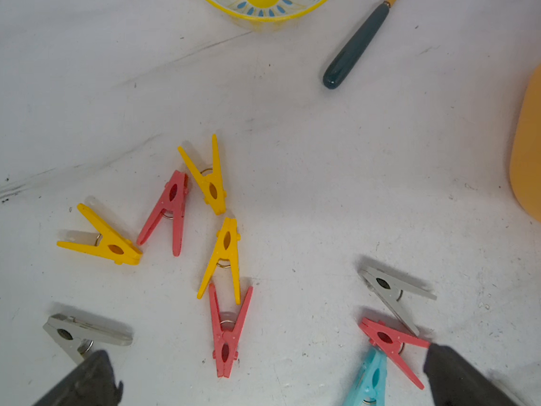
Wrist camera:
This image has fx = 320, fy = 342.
Q1. Find the depth of the spoon located at (374, 36). Use centimeters. No need to be exact.
A1. 26 cm

Q2. does the red peg located at (228, 333) sit further than 30 cm away from the lens
A2. No

Q3. what depth is the spot at pixel (523, 181) at
Use centimeters. No need to be exact.
A3. 24 cm

Q4. The spot at pixel (167, 141) — depth (centimeters)? No need to be exact.
A4. 24 cm

